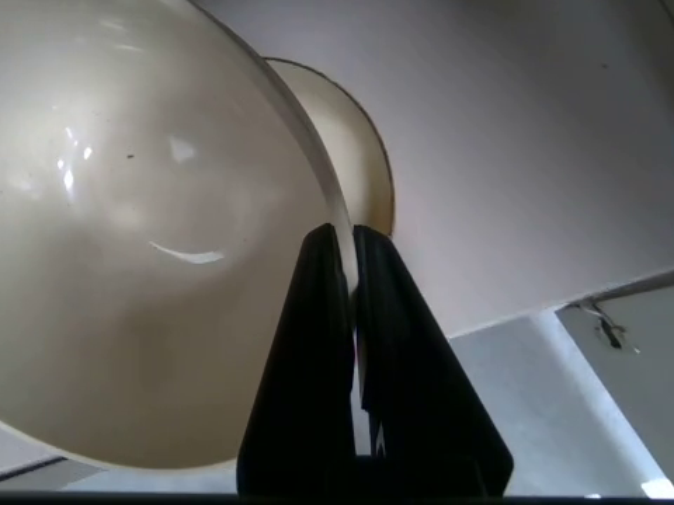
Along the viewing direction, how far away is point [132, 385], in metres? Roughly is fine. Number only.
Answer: 0.17
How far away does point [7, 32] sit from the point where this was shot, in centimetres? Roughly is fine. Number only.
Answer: 13
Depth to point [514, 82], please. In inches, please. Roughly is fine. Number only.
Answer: 7
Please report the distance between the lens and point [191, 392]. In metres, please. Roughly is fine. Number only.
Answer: 0.16
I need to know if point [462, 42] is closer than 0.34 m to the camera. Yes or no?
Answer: Yes
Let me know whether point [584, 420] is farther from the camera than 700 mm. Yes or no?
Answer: No
